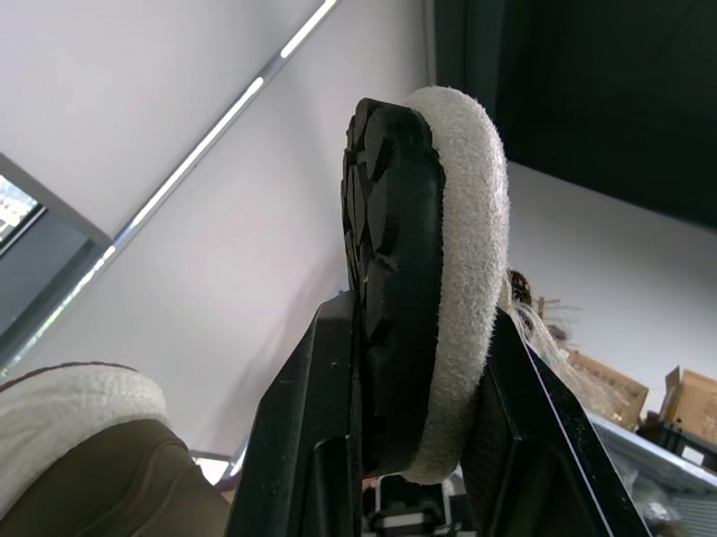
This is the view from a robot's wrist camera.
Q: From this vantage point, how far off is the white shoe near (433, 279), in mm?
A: 66
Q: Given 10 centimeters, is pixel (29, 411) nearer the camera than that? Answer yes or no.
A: No
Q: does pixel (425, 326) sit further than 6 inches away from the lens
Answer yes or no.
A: No
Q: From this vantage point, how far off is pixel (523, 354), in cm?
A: 6.9
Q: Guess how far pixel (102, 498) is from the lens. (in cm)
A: 16.2
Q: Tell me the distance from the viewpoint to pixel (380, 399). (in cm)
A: 6.8
